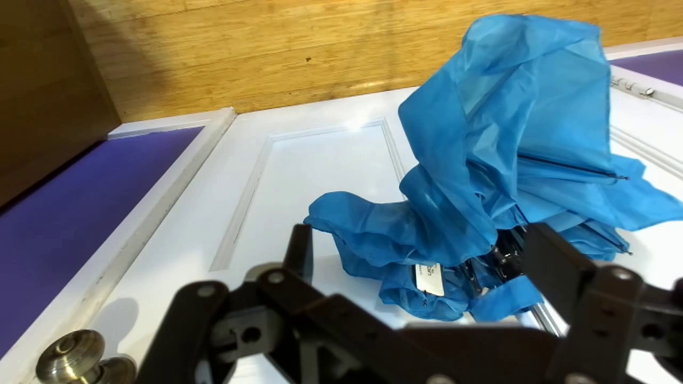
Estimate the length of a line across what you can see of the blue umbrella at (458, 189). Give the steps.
Real span ≈ 29.6 cm
Endpoints: (340, 258), (610, 102)
Apparent span = √((610 − 340)² + (258 − 102)²) = 312 px
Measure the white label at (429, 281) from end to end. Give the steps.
Real span ≈ 2.8 cm
Endpoints: (428, 266), (430, 293)
Apparent span = √((430 − 428)² + (293 − 266)²) = 27 px
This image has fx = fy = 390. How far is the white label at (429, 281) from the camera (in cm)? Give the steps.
Depth = focal length × real span ÷ apparent span = 390 × 2.8 ÷ 27 = 40.4 cm
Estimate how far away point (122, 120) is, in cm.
122.2
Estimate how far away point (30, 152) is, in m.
0.868
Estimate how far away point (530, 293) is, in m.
0.331
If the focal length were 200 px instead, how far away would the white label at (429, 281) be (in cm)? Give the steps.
Depth = focal length × real span ÷ apparent span = 200 × 2.8 ÷ 27 = 20.7 cm
